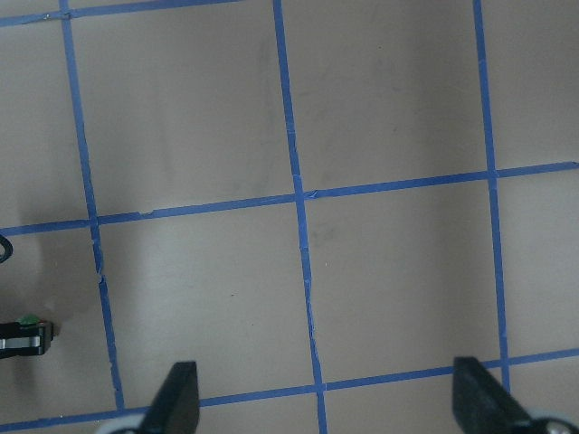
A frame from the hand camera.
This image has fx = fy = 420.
What is the depth value of pixel (89, 46)? Answer: 47.7 centimeters or so.
What is the depth value of pixel (500, 345)? Answer: 52.6 centimeters or so.
What is the depth value of pixel (473, 16)? Answer: 49.3 centimeters or so.
What is the depth value of pixel (86, 237)? Answer: 49.2 centimeters or so.
What is the depth value of pixel (95, 24)? Answer: 47.5 centimeters or so.
What is the depth value of pixel (306, 242)? Answer: 50.5 centimeters or so.
Work out how far pixel (166, 48) is from the camera's viewpoint. Answer: I'd say 48.1 centimeters.
